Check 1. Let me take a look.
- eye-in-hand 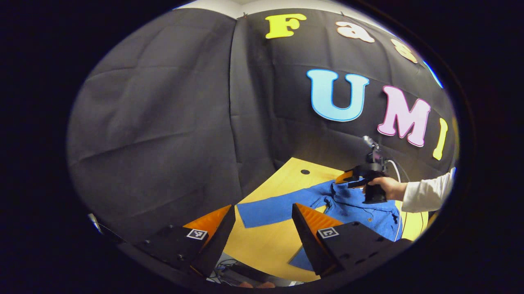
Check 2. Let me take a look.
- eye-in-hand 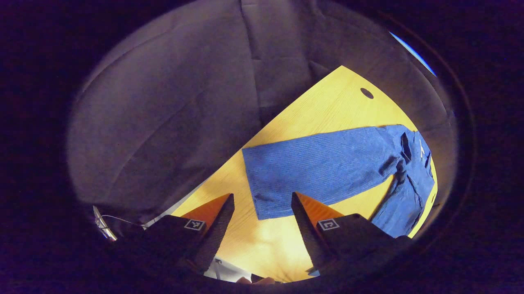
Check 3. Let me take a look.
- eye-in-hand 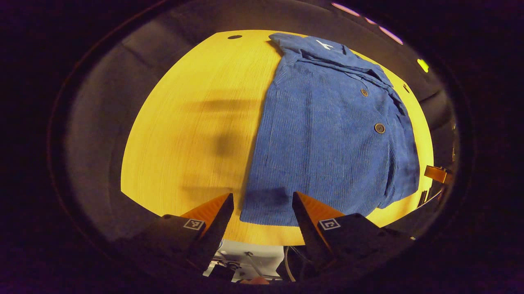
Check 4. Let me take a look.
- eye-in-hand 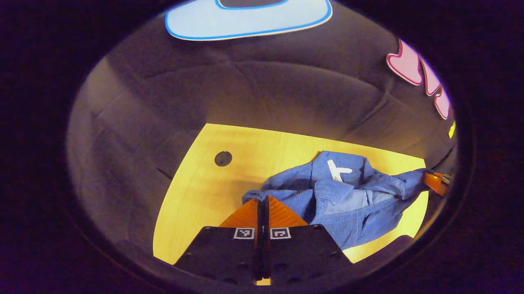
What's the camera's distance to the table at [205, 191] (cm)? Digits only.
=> 35.3
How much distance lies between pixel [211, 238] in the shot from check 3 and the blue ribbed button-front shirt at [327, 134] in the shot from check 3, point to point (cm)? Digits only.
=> 20.0
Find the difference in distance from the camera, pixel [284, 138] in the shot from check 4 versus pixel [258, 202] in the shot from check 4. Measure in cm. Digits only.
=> 32.4
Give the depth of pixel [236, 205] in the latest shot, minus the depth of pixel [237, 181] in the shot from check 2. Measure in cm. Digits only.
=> 11.7
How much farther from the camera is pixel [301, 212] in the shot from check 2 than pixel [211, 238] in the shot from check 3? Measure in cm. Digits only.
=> 4.0
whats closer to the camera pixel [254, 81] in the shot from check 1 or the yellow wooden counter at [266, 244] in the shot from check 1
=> yellow wooden counter at [266, 244] in the shot from check 1
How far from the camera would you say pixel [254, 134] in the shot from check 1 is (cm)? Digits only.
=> 84.5
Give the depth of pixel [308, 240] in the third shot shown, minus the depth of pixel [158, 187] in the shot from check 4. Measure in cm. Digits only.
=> -42.8
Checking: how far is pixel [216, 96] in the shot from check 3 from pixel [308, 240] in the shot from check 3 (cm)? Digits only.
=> 26.0
